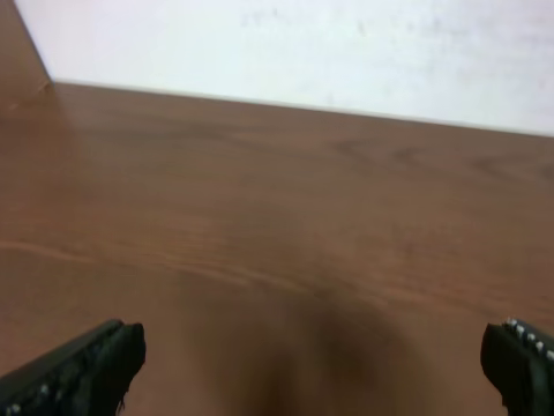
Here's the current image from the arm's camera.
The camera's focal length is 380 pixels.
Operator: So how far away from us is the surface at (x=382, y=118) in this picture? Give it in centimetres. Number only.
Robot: 59.4
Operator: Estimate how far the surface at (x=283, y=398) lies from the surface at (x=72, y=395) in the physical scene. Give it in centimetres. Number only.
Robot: 25.1
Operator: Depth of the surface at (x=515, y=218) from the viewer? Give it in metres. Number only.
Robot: 0.426
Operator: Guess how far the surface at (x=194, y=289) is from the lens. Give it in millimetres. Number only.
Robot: 374
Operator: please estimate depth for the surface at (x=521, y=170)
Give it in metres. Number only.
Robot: 0.492
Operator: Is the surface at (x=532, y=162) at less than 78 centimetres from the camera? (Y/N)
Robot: Y
